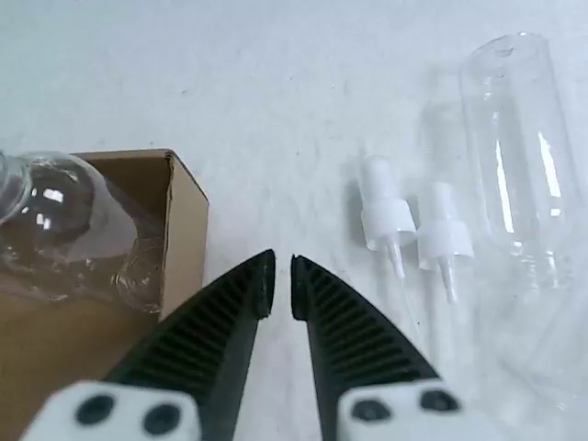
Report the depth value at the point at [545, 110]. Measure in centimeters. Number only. 21.4
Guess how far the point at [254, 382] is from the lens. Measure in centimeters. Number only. 18.6
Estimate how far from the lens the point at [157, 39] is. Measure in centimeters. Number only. 27.2
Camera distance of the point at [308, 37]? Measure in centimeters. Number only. 25.5
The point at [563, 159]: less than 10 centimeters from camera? no
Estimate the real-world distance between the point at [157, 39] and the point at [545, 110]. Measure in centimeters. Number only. 23.1
